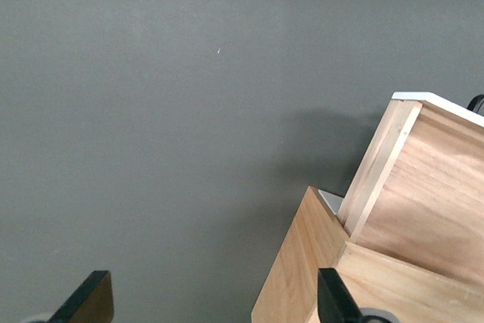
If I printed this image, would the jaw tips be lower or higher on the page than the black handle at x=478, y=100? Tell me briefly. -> In the image, the jaw tips appear lower than the black handle at x=478, y=100.
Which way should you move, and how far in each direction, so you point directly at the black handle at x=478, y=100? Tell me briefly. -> Approximately 28.6 centimeters to the right and 10.8 centimeters up.
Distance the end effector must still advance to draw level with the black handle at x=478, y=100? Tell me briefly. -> Estimated 25.1 centimeters.
